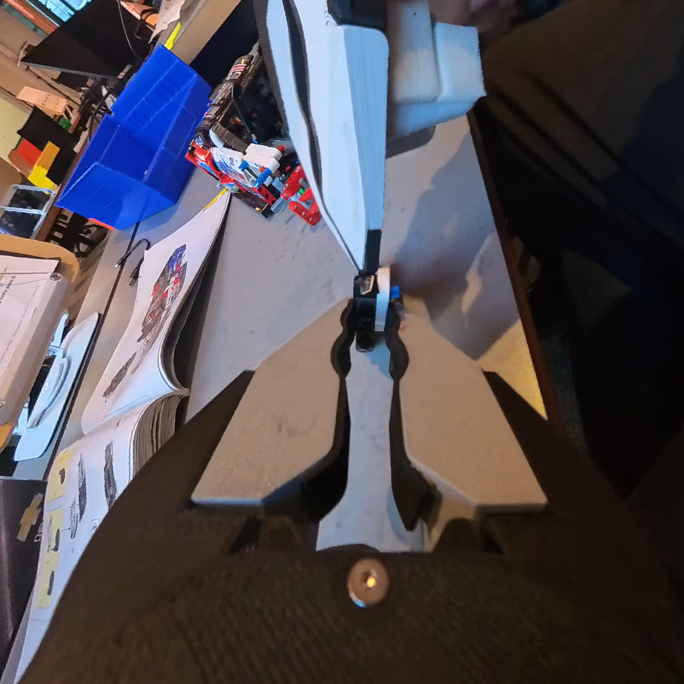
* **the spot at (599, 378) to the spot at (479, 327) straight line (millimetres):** 214
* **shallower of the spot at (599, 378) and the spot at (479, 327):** spot at (479, 327)
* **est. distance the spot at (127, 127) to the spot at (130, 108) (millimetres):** 62
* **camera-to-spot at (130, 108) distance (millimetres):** 672
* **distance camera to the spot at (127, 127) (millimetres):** 723
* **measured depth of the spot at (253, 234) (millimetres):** 344
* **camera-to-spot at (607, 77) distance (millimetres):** 222
